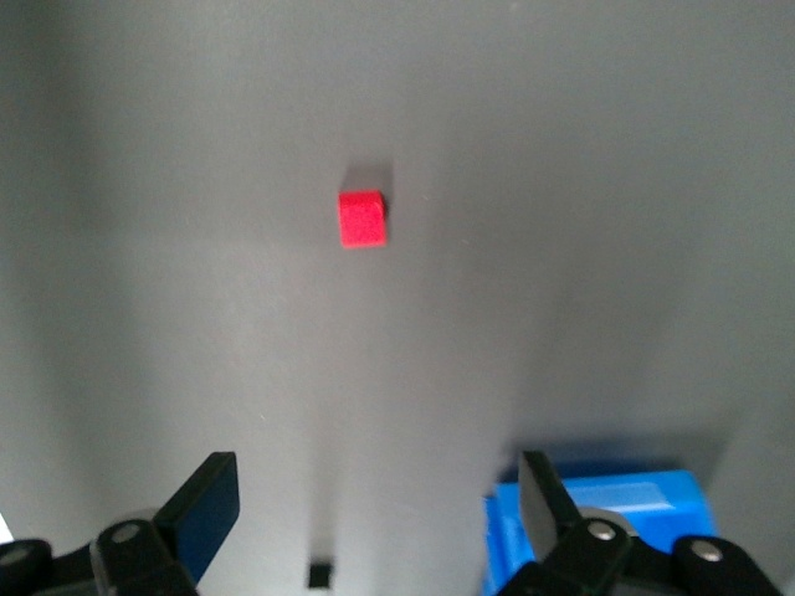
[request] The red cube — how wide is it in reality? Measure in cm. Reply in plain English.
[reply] For the red cube, the width is 3.6cm.
